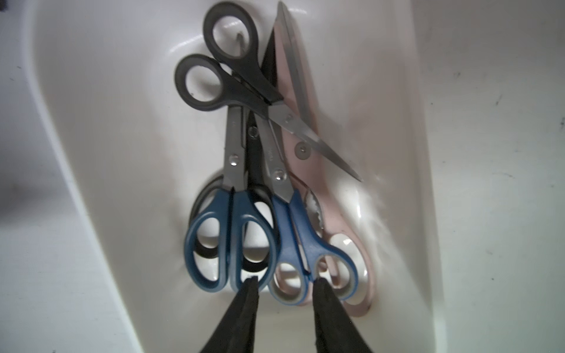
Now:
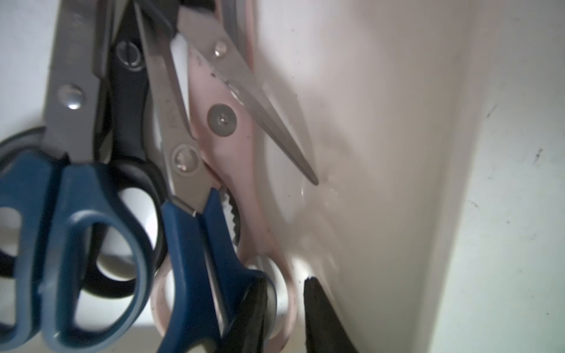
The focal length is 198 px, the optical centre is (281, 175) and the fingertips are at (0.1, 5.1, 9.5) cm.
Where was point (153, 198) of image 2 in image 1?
[269, 205]
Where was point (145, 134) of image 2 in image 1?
[262, 170]
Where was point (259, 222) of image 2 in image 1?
[334, 210]
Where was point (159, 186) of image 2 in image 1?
[270, 196]
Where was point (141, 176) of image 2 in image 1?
[262, 194]
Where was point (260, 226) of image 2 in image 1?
[335, 213]
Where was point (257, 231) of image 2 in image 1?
[334, 216]
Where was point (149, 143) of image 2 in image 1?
[264, 174]
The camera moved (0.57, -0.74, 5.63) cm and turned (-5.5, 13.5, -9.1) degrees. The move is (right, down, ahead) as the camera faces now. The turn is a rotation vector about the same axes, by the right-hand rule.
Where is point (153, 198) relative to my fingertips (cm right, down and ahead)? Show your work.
Match in image 1: (269, 205)
Lens distortion: small
Without the rotation = (269, 205) rotated by (5.5, -13.5, 9.1) degrees = (218, 181)
Shift in x = 218 - 153 = 65 px
Pixels from centre = 218 - 281 = -63 px
Depth = (focal length * move right - pixels from centre * move ahead) / shift = (198 * 0.57 - (-63) * 5.63) / 65 = (112.86 - (-354.69)) / 65 = 467.55 / 65 = 7.2 cm
Right of the camera = (x - centre x) * depth / focal length = (153 - 281) * 7.2 / 198 = -4.7 cm
Down from the camera = (y - centre y) * depth / focal length = (198 - 175) * 7.2 / 198 = 0.8 cm
From the fingertips = (right, down, depth) - fingertips = (-4.7, 0.8, 7.2) - (0.1, 5.1, 9.5) = (-4.8, -4.3, -2.3) cm
Would closing now pinch that exact spot? no
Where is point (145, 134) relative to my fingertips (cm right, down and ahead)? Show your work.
Match in image 1: (262, 170)
Lens distortion: small
Without the rotation = (262, 170) rotated by (5.5, -13.5, 9.1) degrees = (215, 143)
Shift in x = 215 - 145 = 70 px
Pixels from centre = 215 - 281 = -66 px
Depth = (focal length * move right - pixels from centre * move ahead) / shift = (198 * 0.57 - (-66) * 5.63) / 70 = (112.86 - (-371.58)) / 70 = 484.44 / 70 = 6.9 cm
Right of the camera = (x - centre x) * depth / focal length = (145 - 281) * 6.9 / 198 = -4.7 cm
Down from the camera = (y - centre y) * depth / focal length = (134 - 175) * 6.9 / 198 = -1.4 cm
From the fingertips = (right, down, depth) - fingertips = (-4.7, -1.4, 6.9) - (0.1, 5.1, 9.5) = (-4.8, -6.5, -2.6) cm
Would closing now pinch that exact spot? no
